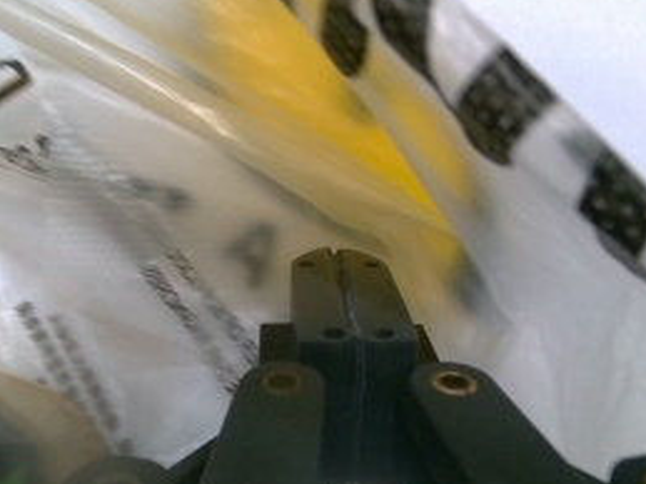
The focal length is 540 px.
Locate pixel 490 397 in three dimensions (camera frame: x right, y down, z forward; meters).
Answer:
(0.020, 0.019, 0.068)

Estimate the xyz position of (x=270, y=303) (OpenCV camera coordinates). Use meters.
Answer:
(-0.010, 0.011, 0.097)

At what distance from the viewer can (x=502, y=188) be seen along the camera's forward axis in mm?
100

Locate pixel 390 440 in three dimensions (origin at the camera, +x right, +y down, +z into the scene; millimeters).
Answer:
(9, 28, 77)

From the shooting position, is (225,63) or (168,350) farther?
(225,63)

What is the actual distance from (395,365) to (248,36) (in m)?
0.08

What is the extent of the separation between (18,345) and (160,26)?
0.256 feet

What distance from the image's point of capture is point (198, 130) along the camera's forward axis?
4.40 inches

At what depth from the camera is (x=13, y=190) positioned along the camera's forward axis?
0.11 meters

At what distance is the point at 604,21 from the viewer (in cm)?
15.0

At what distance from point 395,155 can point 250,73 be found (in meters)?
0.04

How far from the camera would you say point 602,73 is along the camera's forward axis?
0.14 m

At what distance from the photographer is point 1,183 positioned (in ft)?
0.35

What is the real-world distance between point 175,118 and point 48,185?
0.096 ft

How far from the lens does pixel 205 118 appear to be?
113mm

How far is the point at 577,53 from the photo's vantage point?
146 mm

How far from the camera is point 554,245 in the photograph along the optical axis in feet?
0.32

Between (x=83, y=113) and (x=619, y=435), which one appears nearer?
(x=619, y=435)

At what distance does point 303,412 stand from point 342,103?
0.07m

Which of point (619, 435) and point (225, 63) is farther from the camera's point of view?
point (225, 63)
